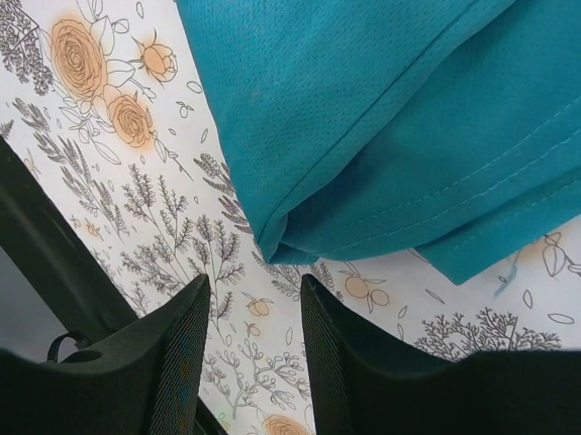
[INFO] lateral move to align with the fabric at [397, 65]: 3.7 centimeters to the right
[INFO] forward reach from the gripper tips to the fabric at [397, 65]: 1.6 centimeters
